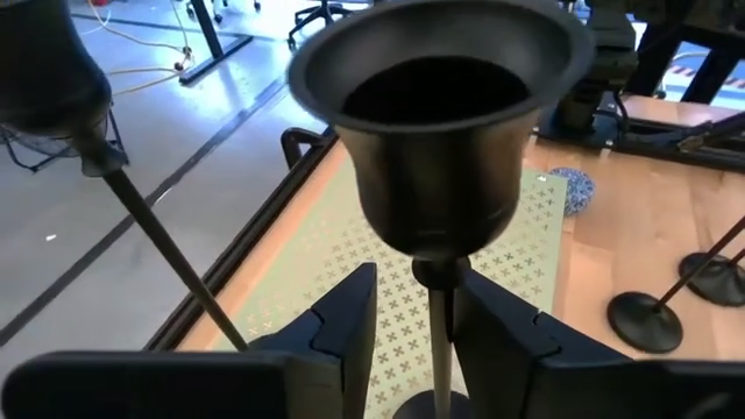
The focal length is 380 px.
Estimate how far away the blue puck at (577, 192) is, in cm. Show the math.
Real size ≈ 6.2 cm
Endpoints: (568, 167), (583, 209)
Apparent size = sqrt((583 - 568)^2 + (209 - 167)^2) = 45 px
Distance = focal length * real size / apparent size = 380 * 6.2 / 45 = 52.4 cm
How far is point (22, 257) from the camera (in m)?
1.663
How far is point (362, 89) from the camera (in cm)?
7.9
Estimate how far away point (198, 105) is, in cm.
244.7
